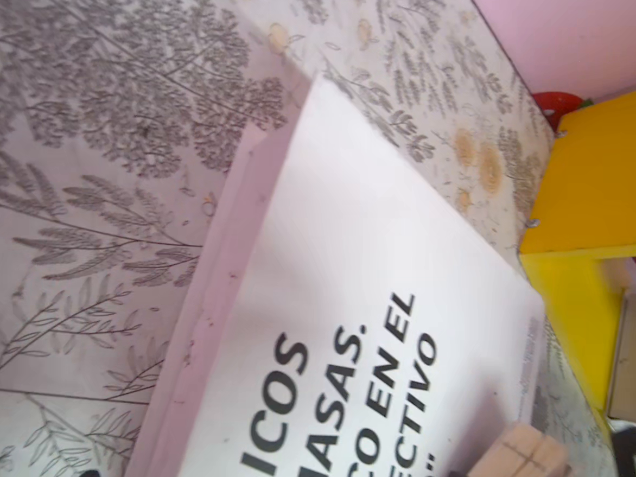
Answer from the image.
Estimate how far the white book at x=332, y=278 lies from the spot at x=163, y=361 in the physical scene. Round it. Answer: The distance is about 7 cm.
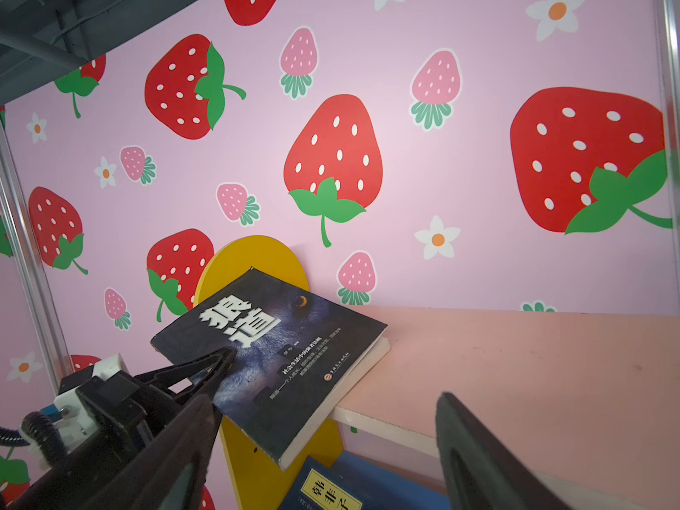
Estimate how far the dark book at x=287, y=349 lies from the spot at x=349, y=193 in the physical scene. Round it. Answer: The distance is about 28 cm.
